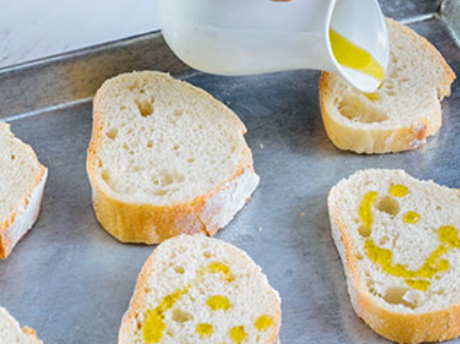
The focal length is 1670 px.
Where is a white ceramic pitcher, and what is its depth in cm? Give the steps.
Pixel: (268, 25)
Opposite edges: (161, 5), (386, 39)
Size in pixels = sqrt((386 - 161)**2 + (39 - 5)**2) = 228 px
Real size ~ 9.6 cm
Distance = focal length * real size / size in pixels = 1670 * 9.6 / 228 = 70.3 cm
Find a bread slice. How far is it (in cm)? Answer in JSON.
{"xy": [415, 255], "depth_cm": 70.5}
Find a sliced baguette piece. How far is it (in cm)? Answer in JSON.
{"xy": [197, 328], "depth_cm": 66.8}
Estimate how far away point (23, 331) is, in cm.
65.7
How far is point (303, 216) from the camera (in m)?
0.72
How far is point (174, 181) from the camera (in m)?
0.73
